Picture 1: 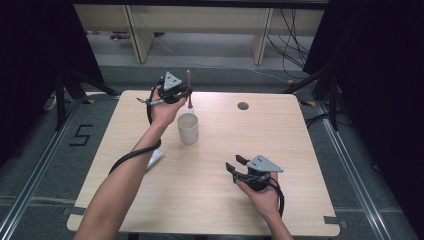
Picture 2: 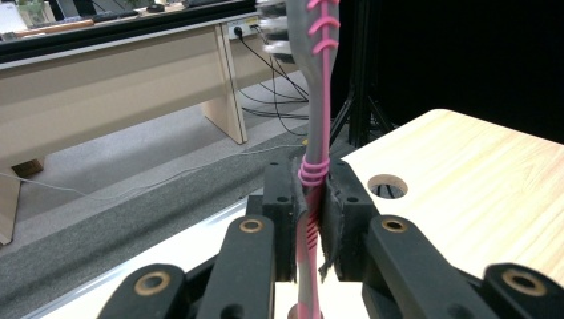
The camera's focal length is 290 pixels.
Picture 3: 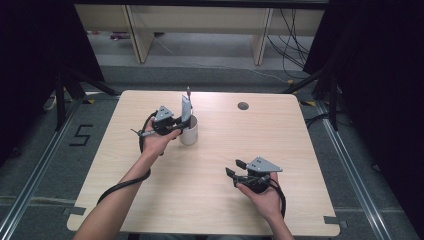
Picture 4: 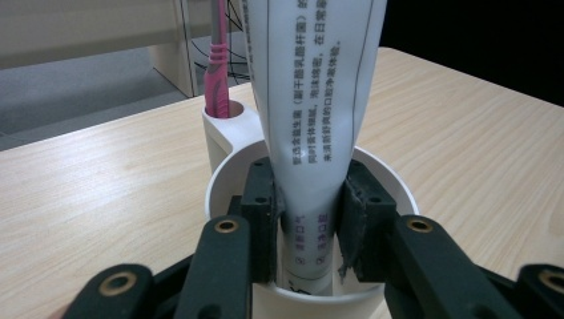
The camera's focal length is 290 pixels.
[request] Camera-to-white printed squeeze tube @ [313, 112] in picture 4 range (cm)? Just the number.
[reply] 7.4
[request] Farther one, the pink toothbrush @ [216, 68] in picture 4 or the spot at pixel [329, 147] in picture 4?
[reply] pink toothbrush @ [216, 68] in picture 4
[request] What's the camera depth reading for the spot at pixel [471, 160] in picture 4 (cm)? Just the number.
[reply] 29.4
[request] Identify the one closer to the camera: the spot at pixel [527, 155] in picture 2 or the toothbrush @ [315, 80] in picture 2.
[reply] toothbrush @ [315, 80] in picture 2
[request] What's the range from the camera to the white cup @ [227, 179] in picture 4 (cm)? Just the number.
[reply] 10.5
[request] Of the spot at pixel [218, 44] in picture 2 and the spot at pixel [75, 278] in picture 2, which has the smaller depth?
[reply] spot at pixel [75, 278] in picture 2
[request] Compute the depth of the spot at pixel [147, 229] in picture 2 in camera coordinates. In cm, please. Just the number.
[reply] 127.5
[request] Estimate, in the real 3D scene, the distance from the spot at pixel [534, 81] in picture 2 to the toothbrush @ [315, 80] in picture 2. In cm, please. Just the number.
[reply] 112.4
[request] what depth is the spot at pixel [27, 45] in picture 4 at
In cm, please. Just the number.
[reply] 111.7
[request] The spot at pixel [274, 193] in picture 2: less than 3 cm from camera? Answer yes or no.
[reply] no
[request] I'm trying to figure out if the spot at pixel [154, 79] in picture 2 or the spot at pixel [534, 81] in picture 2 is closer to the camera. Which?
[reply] spot at pixel [534, 81] in picture 2
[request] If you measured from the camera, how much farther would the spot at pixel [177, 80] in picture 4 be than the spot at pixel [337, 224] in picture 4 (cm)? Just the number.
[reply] 163.1
